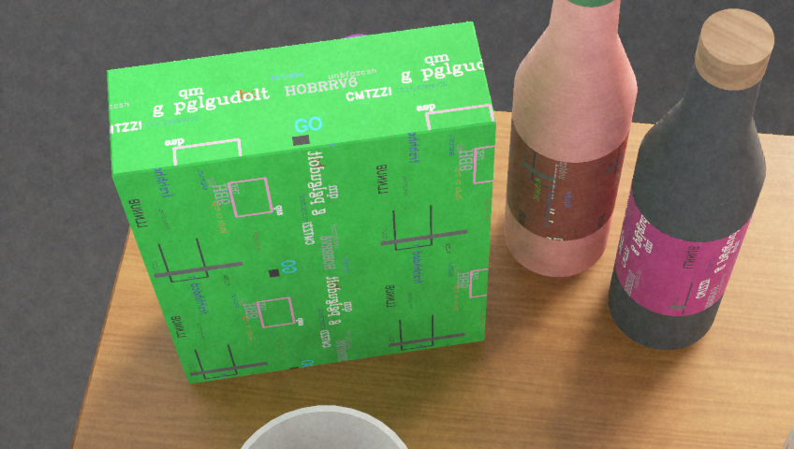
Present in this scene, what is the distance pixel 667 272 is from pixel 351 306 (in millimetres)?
159

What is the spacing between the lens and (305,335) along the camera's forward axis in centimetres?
71.9

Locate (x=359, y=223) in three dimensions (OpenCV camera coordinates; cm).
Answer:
(-1.7, -0.1, 63.3)

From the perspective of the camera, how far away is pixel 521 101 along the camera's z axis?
66.7 centimetres

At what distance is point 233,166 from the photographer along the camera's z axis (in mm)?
581

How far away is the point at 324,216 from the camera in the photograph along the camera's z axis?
62.4cm

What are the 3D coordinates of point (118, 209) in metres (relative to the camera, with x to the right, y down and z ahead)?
(-0.377, -0.021, 1.865)

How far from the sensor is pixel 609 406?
73.4 centimetres

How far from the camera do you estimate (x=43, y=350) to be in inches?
69.14

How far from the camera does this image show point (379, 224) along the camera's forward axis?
25.07 inches

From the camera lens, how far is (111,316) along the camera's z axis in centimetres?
77.1

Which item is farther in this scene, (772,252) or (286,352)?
(772,252)

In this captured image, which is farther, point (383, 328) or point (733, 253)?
point (383, 328)

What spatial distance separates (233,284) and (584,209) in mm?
188

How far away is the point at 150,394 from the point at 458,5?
4.509 ft

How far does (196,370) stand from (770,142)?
1.192 ft

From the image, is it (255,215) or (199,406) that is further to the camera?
(199,406)
